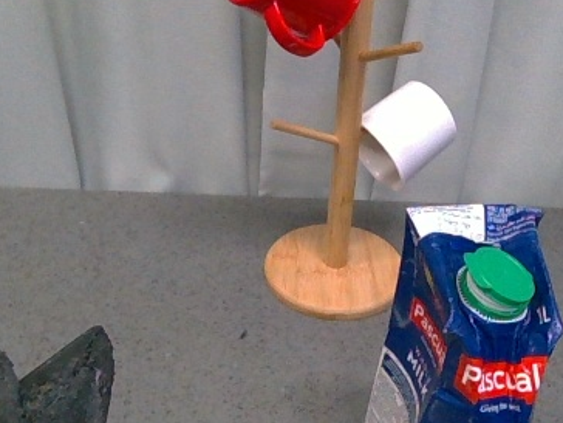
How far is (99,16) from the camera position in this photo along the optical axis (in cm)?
61.2

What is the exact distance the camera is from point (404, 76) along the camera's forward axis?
0.606 meters

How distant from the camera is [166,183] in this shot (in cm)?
69.8

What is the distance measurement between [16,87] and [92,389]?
622mm

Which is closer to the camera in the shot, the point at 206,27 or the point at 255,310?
the point at 255,310

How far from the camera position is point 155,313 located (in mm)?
525

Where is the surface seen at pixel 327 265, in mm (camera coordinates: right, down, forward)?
(43, 50, 570)

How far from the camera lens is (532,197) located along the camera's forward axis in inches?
27.45

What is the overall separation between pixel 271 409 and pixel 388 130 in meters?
0.233

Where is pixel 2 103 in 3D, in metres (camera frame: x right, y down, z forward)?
(-0.287, -0.111, 0.652)

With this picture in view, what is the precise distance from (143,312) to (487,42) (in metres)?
0.420

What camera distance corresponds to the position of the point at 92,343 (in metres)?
0.092

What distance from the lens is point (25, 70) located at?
63.3 centimetres

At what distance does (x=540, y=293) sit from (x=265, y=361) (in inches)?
10.44

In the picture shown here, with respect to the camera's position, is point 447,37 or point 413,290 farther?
point 447,37

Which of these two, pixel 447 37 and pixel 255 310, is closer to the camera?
pixel 255 310

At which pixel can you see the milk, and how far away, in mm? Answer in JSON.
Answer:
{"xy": [457, 385], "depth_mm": 259}

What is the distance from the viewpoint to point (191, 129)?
2.170 ft
